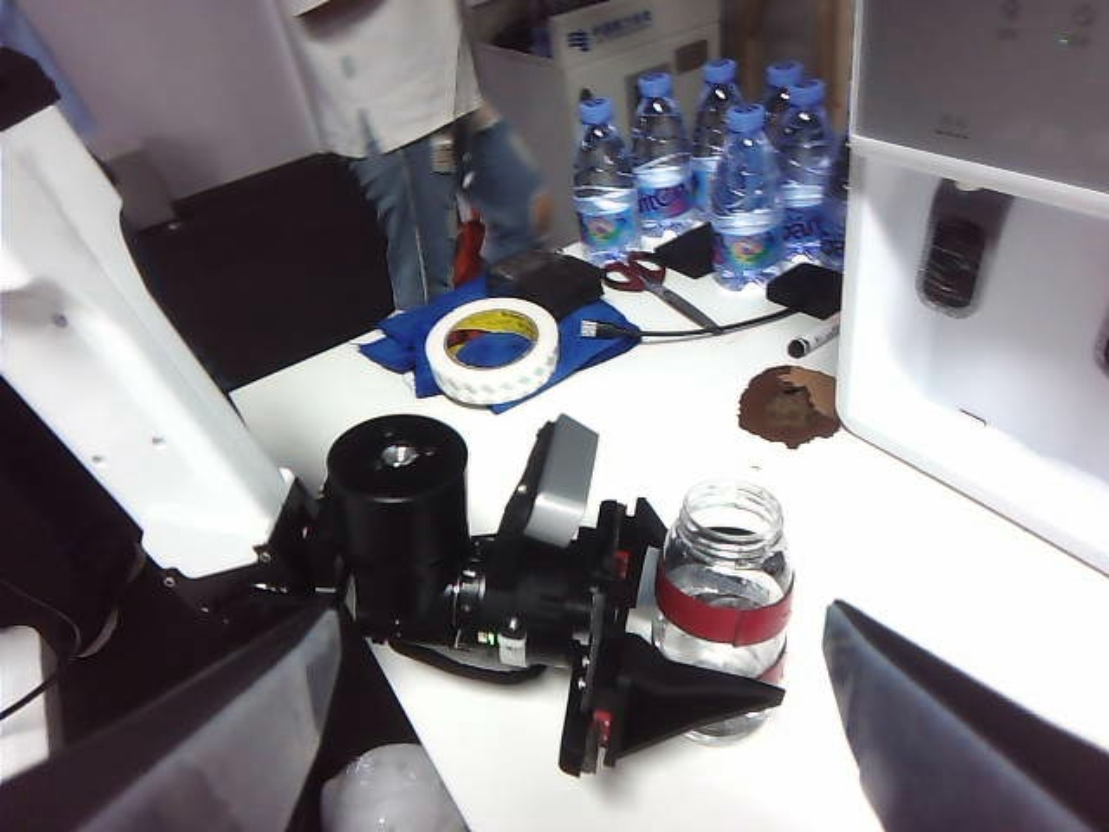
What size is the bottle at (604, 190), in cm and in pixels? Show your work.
Physical size ≈ 16.2 cm
Edges: (598, 97), (609, 260)
Apparent size = √((609 − 598)² + (260 − 97)²) = 163 px
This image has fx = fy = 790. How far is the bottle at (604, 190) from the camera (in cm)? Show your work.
Depth = focal length × physical size ÷ apparent size = 790 × 16.2 ÷ 163 = 78.5 cm
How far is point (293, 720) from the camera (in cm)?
9.2
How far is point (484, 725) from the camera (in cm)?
44.9
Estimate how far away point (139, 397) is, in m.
0.336
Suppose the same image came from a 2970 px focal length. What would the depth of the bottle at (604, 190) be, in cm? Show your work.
Depth = focal length × physical size ÷ apparent size = 2970 × 16.2 ÷ 163 = 295.2 cm
